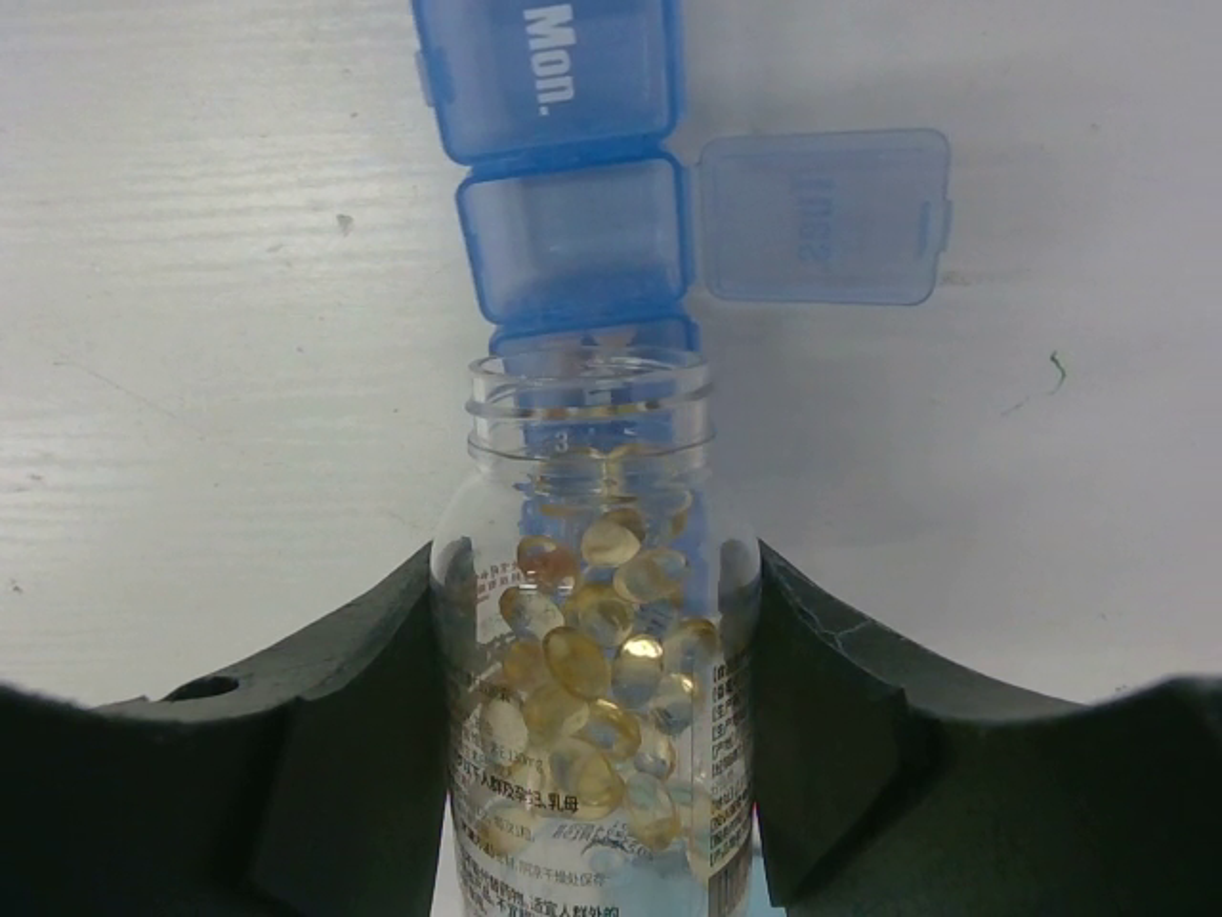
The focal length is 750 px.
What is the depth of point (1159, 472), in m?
0.186
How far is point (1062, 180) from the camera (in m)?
0.146
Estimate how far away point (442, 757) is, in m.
0.117
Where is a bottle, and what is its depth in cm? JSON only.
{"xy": [596, 572], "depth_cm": 10.0}
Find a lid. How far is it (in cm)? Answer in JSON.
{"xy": [541, 81], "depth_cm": 11.3}
